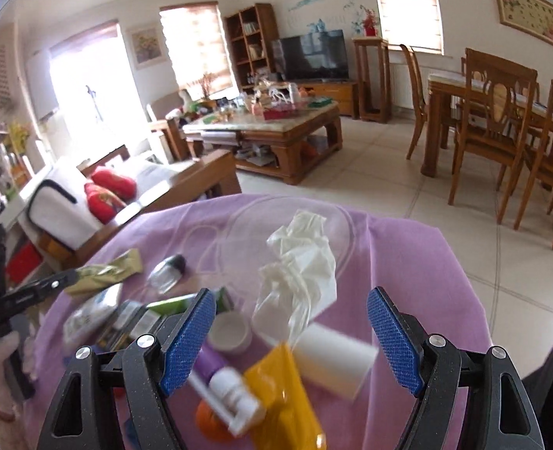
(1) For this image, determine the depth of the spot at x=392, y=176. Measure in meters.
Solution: It's roughly 1.73 m from the lens.
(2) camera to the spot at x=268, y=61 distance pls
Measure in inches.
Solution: Maybe 130 in.
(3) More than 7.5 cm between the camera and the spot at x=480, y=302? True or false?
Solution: true
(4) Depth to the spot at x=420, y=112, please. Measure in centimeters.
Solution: Depth: 157 cm.
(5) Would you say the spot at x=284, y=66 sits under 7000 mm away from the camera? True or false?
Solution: true
